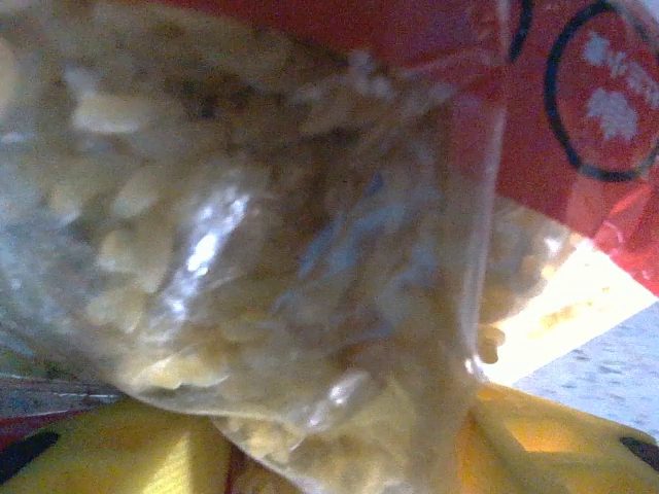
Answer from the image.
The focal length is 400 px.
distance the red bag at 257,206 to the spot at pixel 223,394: 30 mm
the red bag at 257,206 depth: 57 mm
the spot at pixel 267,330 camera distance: 60 mm
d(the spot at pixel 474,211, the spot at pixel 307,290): 30 mm
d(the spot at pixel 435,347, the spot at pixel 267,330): 26 mm
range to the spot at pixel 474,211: 65 mm
